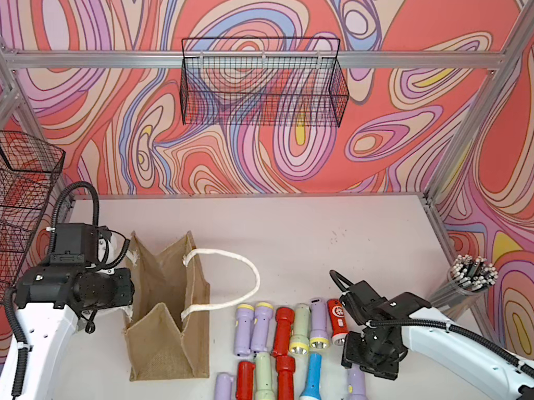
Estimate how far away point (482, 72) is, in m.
0.941
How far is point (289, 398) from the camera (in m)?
0.817
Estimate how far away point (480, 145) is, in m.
1.032
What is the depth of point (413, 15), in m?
0.849
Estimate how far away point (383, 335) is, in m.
0.621
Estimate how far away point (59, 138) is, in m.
1.089
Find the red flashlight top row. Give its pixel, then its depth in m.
(285, 316), 0.925 m
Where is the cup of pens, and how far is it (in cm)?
(472, 272), 86.4 cm
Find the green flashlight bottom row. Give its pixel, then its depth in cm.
(264, 365), 85.1 cm
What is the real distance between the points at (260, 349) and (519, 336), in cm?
61.1
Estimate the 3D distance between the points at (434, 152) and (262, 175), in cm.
51.6
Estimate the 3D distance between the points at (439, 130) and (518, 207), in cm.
31.6
